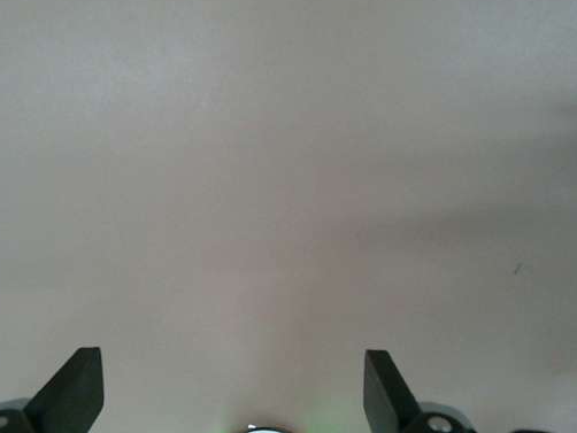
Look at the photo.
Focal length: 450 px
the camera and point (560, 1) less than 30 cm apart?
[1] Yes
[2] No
2

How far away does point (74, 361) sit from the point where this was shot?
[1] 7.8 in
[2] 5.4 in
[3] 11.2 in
2

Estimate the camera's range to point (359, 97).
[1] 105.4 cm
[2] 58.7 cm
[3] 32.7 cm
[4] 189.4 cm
2

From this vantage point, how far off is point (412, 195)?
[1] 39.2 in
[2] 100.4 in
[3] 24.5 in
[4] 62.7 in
3

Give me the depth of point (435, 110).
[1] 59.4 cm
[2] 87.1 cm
1

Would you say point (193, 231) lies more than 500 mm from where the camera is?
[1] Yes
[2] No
1

